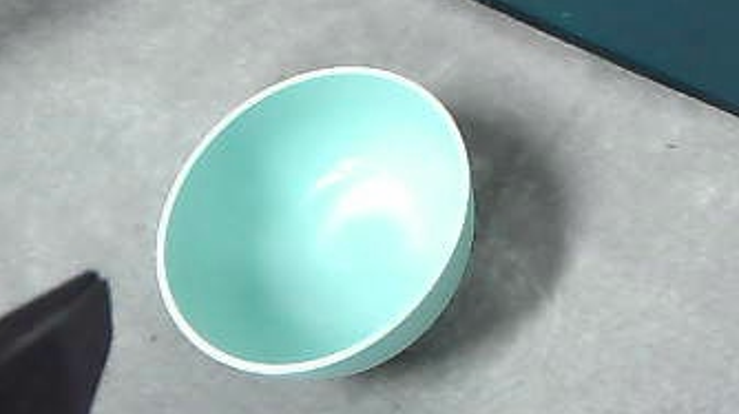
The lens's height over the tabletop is 353 mm.
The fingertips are 240 mm off the tabletop.
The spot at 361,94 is 53 mm above the tabletop.
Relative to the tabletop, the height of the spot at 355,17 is 0 mm.
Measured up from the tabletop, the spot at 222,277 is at 35 mm.
